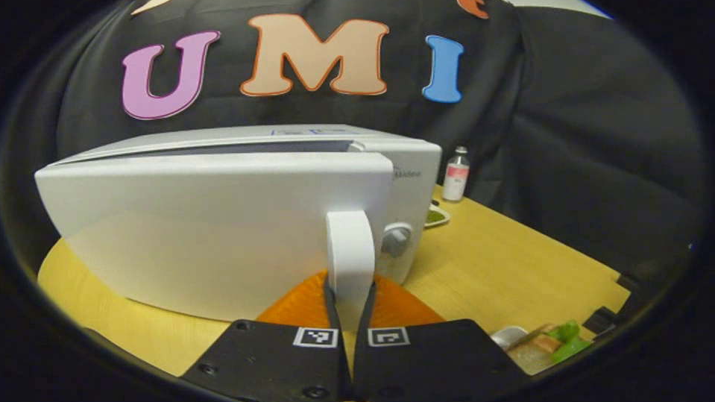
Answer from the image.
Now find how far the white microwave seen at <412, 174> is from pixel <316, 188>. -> 0.100 m.
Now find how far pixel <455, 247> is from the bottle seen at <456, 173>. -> 0.246 m.
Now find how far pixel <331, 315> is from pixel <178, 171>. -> 0.111 m.
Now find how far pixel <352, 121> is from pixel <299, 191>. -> 0.509 m.
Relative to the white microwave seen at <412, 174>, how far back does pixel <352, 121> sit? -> 0.383 m.
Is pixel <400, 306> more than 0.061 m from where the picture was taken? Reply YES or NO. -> YES.
